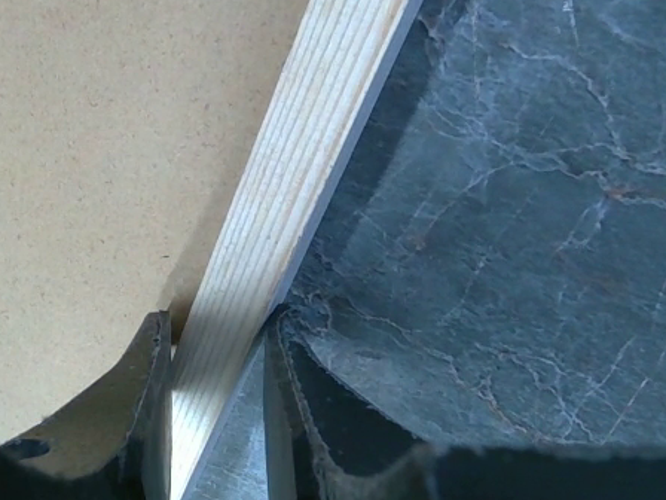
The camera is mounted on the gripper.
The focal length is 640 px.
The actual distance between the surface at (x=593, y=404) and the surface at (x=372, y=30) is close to 9 centimeters.
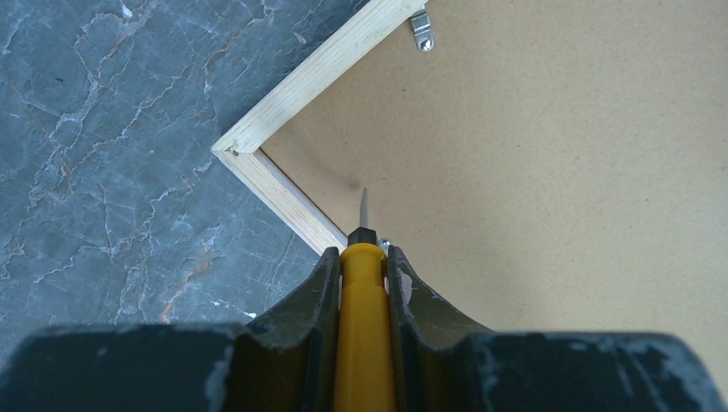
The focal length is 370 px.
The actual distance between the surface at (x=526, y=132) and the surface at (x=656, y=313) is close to 17 centimeters.
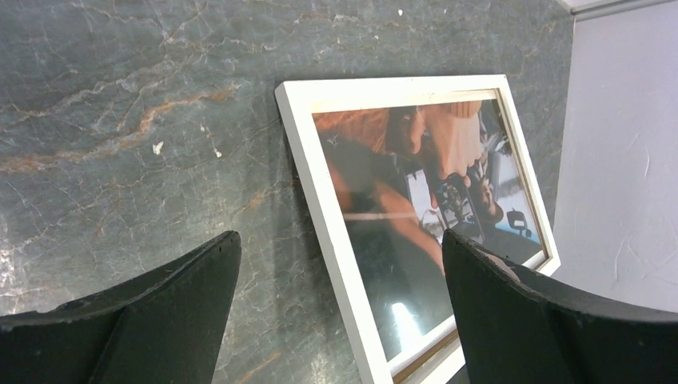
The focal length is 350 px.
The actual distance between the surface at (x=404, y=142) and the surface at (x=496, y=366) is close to 35 centimeters.
